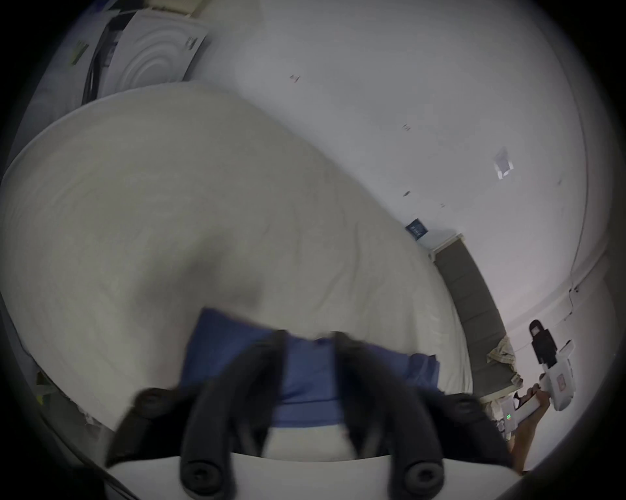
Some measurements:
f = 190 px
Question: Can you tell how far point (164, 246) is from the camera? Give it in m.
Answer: It's about 0.207 m away.

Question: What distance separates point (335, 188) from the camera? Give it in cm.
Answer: Somewhere near 70.3 cm.

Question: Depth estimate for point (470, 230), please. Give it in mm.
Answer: 1194 mm or so.

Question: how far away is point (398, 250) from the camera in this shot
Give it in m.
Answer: 0.813 m or so.

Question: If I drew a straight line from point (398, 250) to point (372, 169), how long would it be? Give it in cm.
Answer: My estimate is 54.0 cm.

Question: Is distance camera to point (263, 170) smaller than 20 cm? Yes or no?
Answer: No

